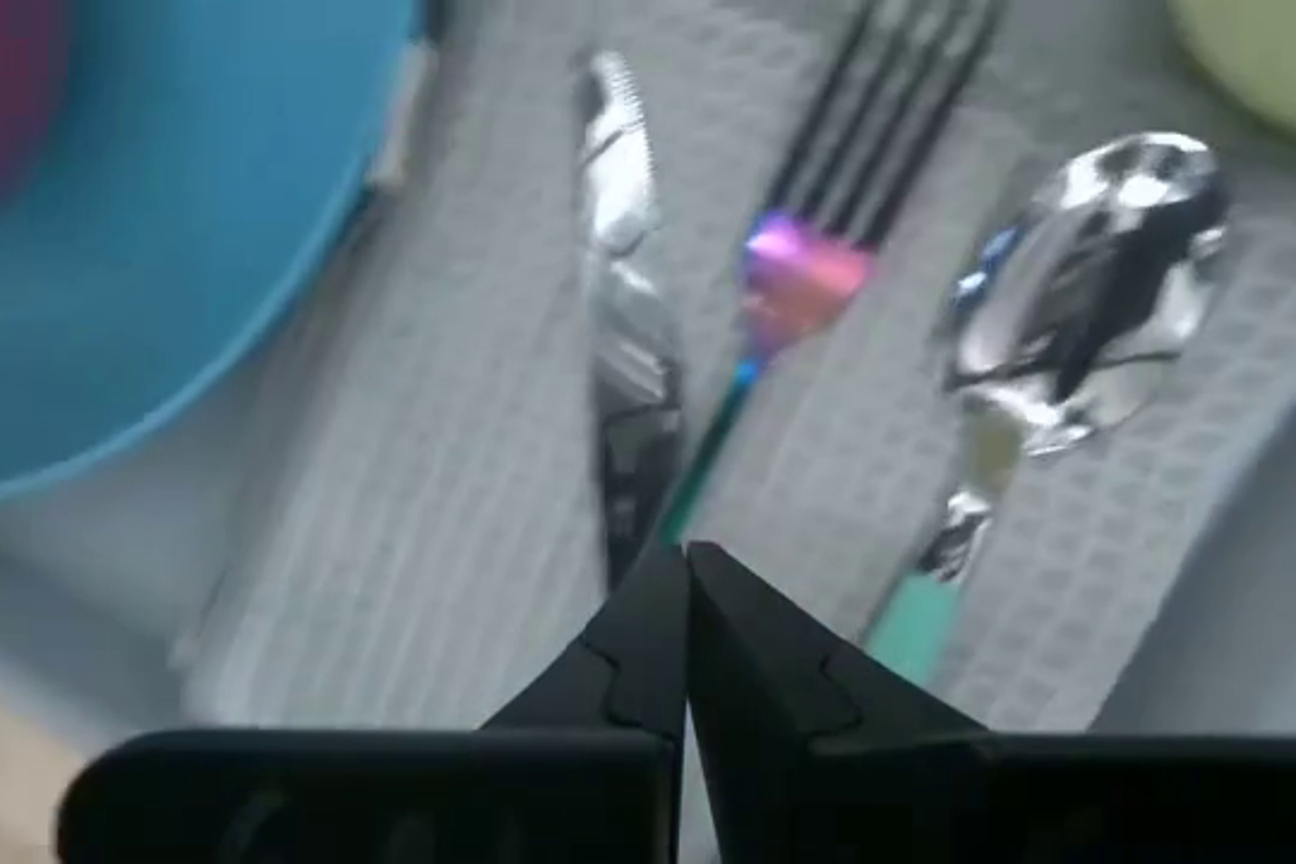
What is the length of the knife at its widest or tallest, whichever is longer?
3.9 inches
Before I do anything, I need to know how wide the knife is.
0.7 inches
